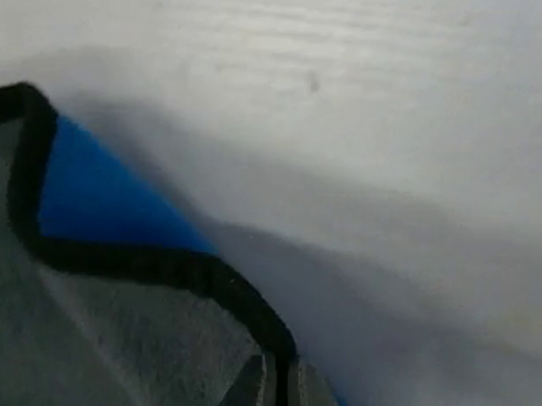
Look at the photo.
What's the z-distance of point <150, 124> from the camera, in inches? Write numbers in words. Nine inches
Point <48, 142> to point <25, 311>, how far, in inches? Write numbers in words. Two inches
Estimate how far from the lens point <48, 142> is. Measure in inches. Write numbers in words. Eight inches
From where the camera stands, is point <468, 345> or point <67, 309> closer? Point <468, 345>
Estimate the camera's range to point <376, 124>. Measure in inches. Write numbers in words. Seven inches
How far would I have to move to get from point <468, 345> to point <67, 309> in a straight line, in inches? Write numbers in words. Five inches
